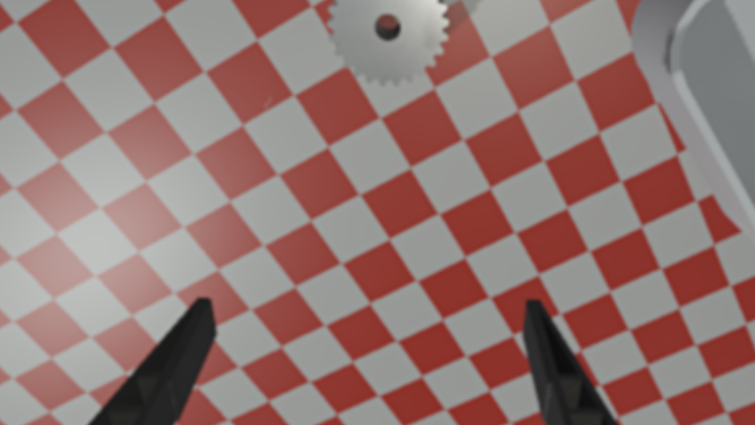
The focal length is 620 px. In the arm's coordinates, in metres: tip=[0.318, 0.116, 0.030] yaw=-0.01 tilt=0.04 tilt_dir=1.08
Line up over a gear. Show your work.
Gear: pixel (400, 0)
Spot straight below the gripper: (382, 154)
Gap right in the image ≈ 0.007 m
Gap up in the image ≈ 0.058 m
Image right, in the arm's axes = (cos(yaw), sin(yaw)) = (cos(-0.01), sin(-0.01)) = (1.000, -0.010)
Image up, in the arm's axes = (-sin(yaw), cos(yaw)) = (0.010, 1.000)
Move = gap right × image right + gap up × image up = 0.007 × (1.000, -0.010) + 0.058 × (0.010, 1.000) = (0.008, 0.058) m
New position = tip + move = (0.318, 0.116) + (0.008, 0.058) = (0.326, 0.174) m
Length of the move = √(0.008² + 0.058²) = 0.059 m
Lined up before moving (within 0.02 m)? 0.059 ≥ 0.02, so no
